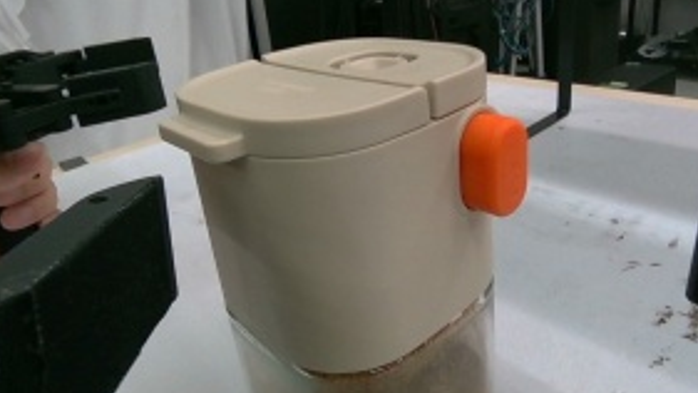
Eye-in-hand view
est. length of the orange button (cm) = 2
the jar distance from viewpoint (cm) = 10
